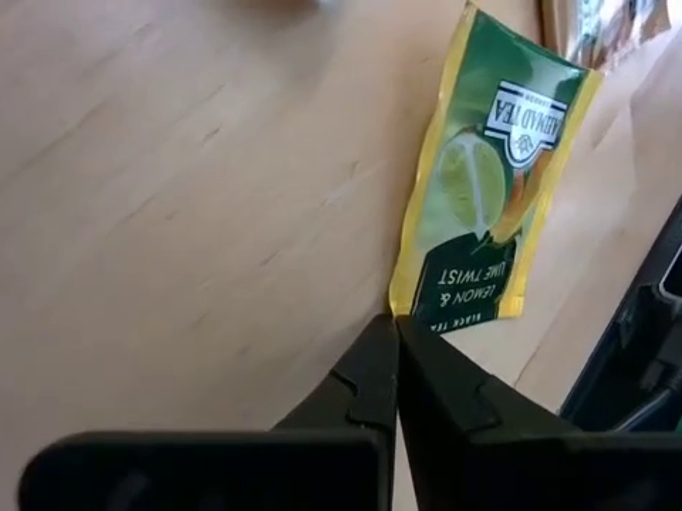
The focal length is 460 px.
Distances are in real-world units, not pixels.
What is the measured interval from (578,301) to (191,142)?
0.165 meters

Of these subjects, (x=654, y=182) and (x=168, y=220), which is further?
(x=654, y=182)

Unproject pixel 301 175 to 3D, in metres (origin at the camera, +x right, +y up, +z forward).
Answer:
(-0.007, 0.015, 0.085)

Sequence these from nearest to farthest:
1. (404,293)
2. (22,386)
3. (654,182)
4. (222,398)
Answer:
(22,386) → (222,398) → (404,293) → (654,182)

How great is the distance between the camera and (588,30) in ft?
0.430

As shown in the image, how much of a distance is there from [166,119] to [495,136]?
77 mm

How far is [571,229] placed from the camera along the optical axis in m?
0.161

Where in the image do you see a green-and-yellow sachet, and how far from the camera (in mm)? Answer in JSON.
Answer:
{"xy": [490, 185], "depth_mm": 116}

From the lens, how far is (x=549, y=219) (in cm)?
14.8

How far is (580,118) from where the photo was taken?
13.3 centimetres

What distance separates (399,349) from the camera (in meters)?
0.087

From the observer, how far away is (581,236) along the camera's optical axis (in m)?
0.167

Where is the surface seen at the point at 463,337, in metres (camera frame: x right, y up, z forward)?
(0.036, -0.024, 0.132)

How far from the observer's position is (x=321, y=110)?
0.277 feet

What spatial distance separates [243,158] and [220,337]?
32mm

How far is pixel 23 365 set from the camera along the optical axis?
0.065 metres

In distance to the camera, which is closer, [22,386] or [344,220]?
[22,386]

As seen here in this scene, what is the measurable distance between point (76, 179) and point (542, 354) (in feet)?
0.530
